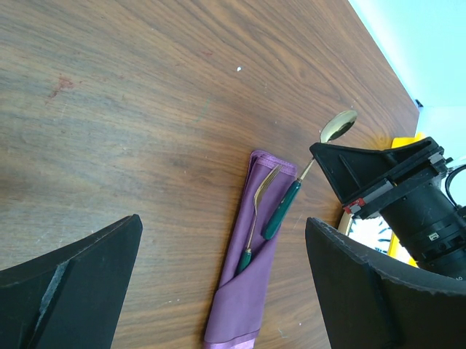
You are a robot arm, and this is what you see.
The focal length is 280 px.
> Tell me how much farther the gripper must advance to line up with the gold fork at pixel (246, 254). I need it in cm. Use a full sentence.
Measured along the approach axis, the fingertips are short of the gold fork at pixel (246, 254) by 7 centimetres.
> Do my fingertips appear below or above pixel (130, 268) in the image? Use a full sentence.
In the image, the fingertips are above pixel (130, 268).
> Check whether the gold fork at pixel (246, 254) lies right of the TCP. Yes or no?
Yes
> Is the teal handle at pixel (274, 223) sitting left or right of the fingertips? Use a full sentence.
In this image, the teal handle at pixel (274, 223) sits on the gripper's right.
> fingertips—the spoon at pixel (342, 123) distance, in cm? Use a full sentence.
From the end effector fingertips to the spoon at pixel (342, 123) it is 23 centimetres.
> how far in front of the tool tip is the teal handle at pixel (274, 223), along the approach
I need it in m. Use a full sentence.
Only counting the approach direction, the teal handle at pixel (274, 223) is forward of the fingertip plane by 0.11 metres.
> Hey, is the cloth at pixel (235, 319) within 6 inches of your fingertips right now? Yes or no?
No
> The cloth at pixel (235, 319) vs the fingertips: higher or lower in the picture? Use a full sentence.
The cloth at pixel (235, 319) is lower in the picture.
